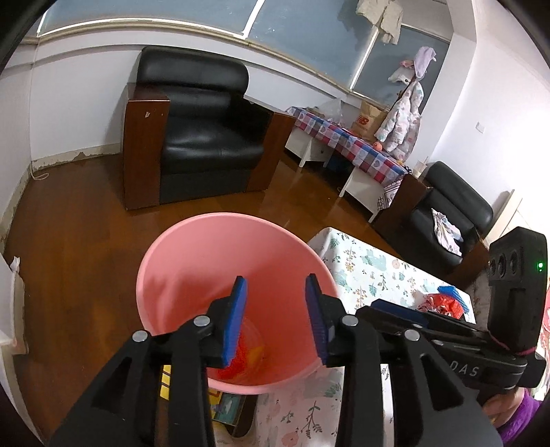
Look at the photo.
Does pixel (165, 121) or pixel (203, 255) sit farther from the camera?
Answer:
Pixel (165, 121).
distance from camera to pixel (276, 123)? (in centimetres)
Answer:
Roughly 104.4 cm.
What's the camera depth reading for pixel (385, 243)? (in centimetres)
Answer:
Roughly 149.2 cm.
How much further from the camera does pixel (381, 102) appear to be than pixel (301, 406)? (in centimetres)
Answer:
Roughly 172.2 cm.
